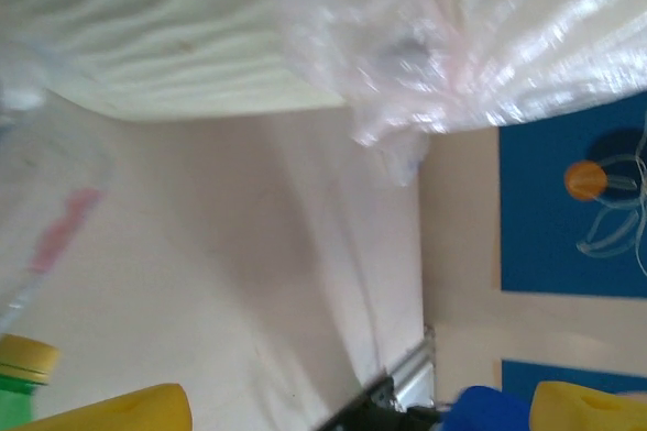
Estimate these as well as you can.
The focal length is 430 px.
in-plane offset from the tool axis to the liner at (495, 58): 4.0 centimeters right / 6.6 centimeters up
fingertips to the yellow cap at (24, 358) along approach axis: 8.6 centimeters
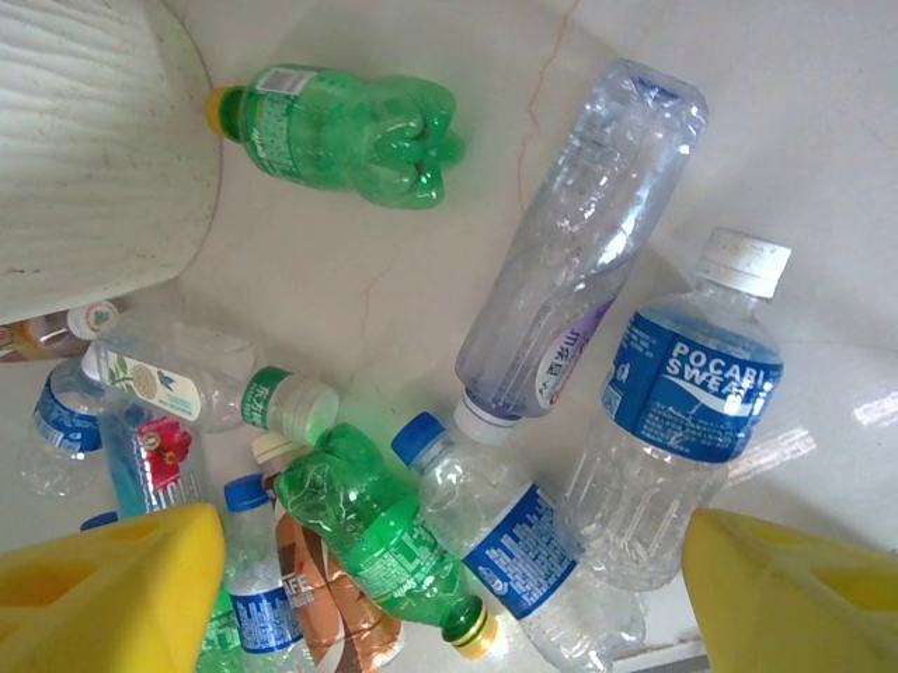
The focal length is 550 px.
in-plane offset from the tool axis to the green bottle: 4.8 centimeters left / 4.4 centimeters up
fingertips to the green bottle along approach axis: 20.0 centimeters
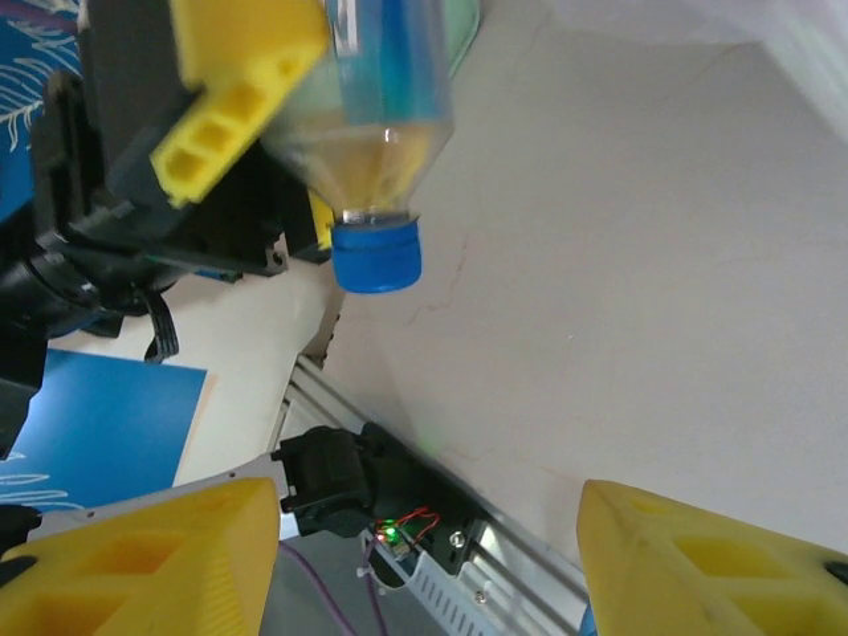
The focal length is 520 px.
in-plane offset from the tool axis to the bottle at (387, 106): 1.2 centimeters left / 6.0 centimeters up
fingertips to the bottle at (387, 106) along approach axis: 8.9 centimeters
